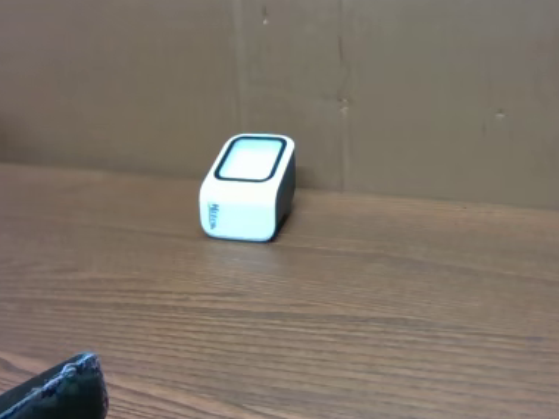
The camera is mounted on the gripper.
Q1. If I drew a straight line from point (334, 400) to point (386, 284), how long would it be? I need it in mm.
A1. 148 mm.

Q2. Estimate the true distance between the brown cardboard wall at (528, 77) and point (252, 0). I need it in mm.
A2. 349 mm.

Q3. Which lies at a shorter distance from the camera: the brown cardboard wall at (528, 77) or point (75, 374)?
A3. Point (75, 374).

